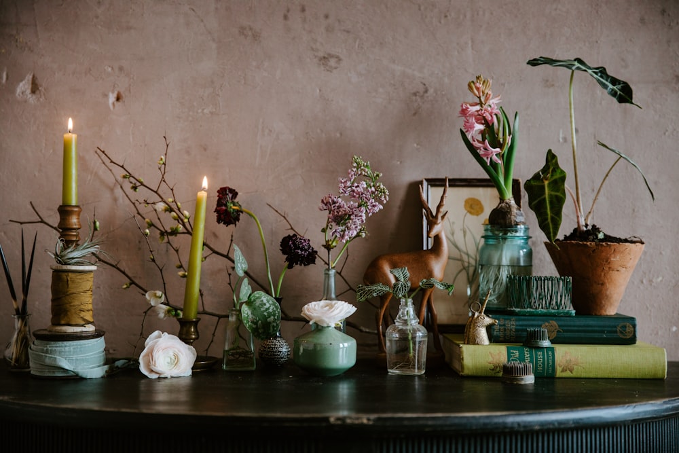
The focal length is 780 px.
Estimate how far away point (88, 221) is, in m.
1.053
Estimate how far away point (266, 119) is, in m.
1.061
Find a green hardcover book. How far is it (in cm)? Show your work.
Pixel: (558, 358)
Edges: (446, 356), (666, 363)
Span in pixels = sqrt((666 - 446)^2 + (363 - 356)^2) = 220 px
True span: about 24.8 cm
Distance from the camera = focal length * true span / span in pixels = 780 * 24.8 / 220 = 87.9 cm
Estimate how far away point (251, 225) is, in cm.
105.5
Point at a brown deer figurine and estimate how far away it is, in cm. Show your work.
Pixel: (415, 266)
Edges: (381, 350), (447, 179)
Span in pixels = sqrt((447 - 381)^2 + (350 - 179)^2) = 183 px
True span: about 22.8 cm
Distance from the camera = focal length * true span / span in pixels = 780 * 22.8 / 183 = 97.2 cm
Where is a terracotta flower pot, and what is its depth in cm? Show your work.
Pixel: (596, 272)
Edges: (549, 255), (628, 281)
Span in pixels = sqrt((628 - 549)^2 + (281 - 255)^2) = 83 px
True span: about 9.9 cm
Distance from the camera = focal length * true span / span in pixels = 780 * 9.9 / 83 = 93.0 cm
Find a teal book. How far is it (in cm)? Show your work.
Pixel: (565, 328)
Edges: (488, 328), (635, 329)
Span in pixels = sqrt((635 - 488)^2 + (329 - 328)^2) = 147 px
True span: about 16.9 cm
Distance from the camera = focal length * true span / span in pixels = 780 * 16.9 / 147 = 89.7 cm
